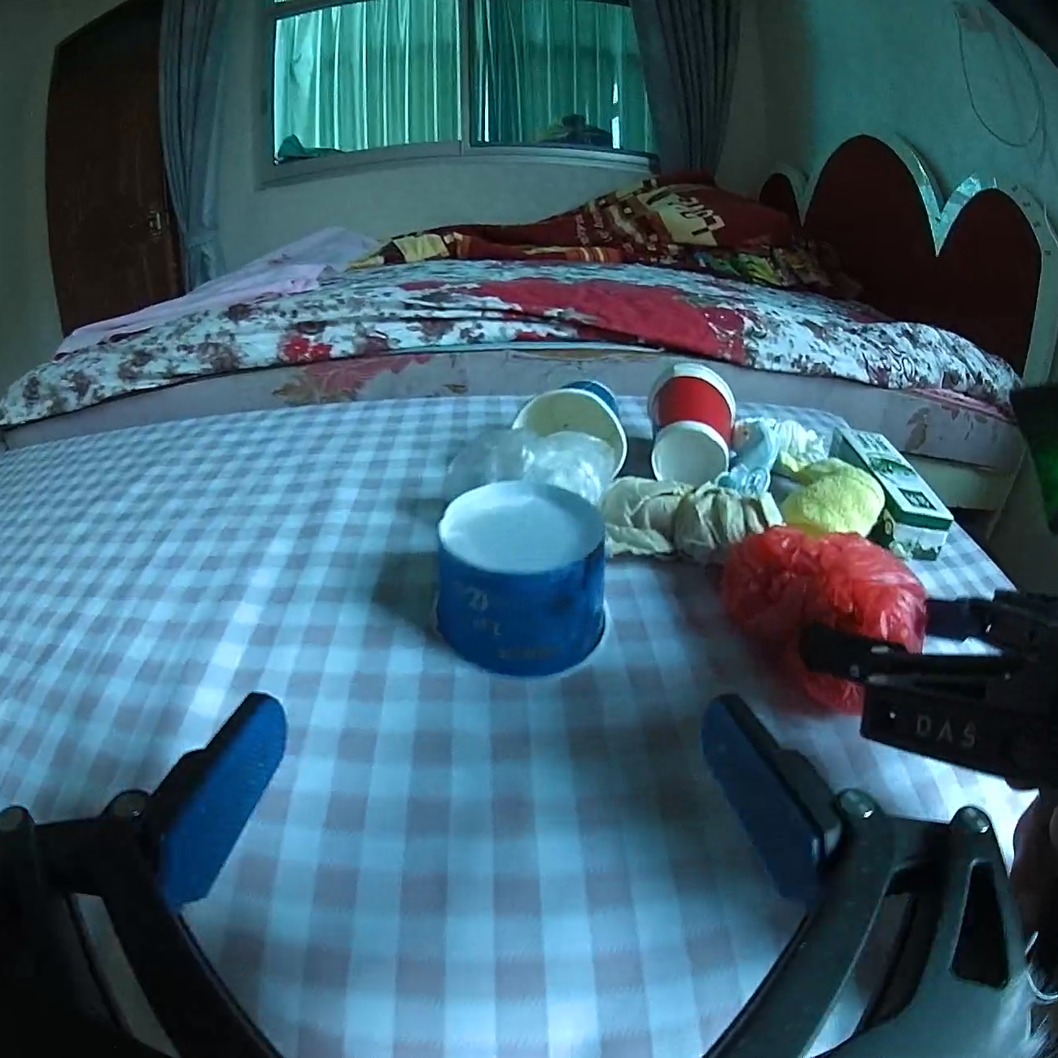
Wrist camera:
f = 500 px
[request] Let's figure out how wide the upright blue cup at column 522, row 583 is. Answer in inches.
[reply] 2.6 inches.
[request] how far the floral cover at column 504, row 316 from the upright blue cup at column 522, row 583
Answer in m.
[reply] 0.411 meters.
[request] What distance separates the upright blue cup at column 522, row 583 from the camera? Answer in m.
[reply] 0.177 meters.
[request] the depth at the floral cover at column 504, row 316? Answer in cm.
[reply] 49.1 centimeters.
